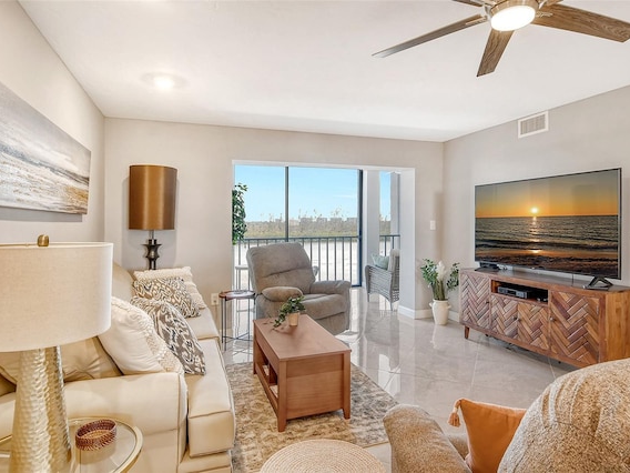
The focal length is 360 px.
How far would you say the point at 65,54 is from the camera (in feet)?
7.59

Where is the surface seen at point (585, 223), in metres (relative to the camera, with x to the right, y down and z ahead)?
(2.24, -0.11, 3.01)

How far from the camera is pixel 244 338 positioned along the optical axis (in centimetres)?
405

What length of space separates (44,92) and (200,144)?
6.16 feet

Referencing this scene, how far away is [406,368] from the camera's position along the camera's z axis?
10.5 ft

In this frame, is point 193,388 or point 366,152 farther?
point 366,152

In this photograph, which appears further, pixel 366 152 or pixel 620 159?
pixel 366 152

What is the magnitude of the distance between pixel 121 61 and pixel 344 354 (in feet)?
7.93

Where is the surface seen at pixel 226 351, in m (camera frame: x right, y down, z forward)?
(-0.88, 1.15, 3.63)

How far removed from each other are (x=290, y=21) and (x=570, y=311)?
294 centimetres

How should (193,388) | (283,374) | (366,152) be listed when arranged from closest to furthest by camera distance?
(193,388), (283,374), (366,152)

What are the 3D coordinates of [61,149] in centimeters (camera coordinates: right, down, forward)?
(-159, -55, 227)

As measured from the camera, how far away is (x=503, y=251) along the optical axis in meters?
3.78

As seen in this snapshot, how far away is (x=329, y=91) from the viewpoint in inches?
118

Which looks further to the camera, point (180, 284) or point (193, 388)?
point (180, 284)

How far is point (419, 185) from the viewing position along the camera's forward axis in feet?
15.9

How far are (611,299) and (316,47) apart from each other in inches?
108

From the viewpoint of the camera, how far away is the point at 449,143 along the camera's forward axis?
481 cm

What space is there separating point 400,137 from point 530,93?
1711 millimetres

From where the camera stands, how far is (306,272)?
4.26 meters

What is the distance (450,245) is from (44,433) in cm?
453

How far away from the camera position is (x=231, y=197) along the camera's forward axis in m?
4.07

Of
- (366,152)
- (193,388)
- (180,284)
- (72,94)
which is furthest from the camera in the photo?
(366,152)
